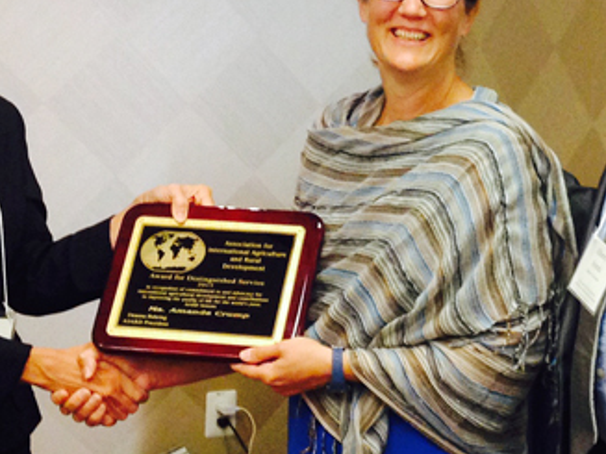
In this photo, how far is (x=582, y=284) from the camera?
149cm

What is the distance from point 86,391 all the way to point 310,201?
0.50 meters

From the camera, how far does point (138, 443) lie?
3.50m

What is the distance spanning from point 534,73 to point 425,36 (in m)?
1.68

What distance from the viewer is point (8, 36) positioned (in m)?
3.28

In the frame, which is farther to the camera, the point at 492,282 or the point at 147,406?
the point at 147,406

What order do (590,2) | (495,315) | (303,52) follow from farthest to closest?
(303,52) → (590,2) → (495,315)

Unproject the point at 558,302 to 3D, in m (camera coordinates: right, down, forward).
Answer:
(0.42, 0.13, 1.73)

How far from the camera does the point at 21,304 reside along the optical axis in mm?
2222

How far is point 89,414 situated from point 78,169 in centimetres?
155

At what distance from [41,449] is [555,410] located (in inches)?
81.8

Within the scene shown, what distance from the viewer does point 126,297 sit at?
6.33 ft

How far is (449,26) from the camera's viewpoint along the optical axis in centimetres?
179

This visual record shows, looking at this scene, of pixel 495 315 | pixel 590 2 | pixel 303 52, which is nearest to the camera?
pixel 495 315

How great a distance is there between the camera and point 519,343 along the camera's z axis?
5.51 ft

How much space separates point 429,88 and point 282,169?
180 centimetres

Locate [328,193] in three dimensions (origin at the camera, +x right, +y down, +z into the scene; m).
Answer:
(0.05, -0.06, 1.89)

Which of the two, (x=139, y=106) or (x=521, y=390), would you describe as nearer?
(x=521, y=390)

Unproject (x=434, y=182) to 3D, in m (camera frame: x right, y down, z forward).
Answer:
(0.21, -0.07, 1.71)

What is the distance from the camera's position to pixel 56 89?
3.34 meters

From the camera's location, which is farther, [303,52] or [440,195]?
[303,52]

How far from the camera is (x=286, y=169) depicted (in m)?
3.60

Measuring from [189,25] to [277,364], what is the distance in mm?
1974
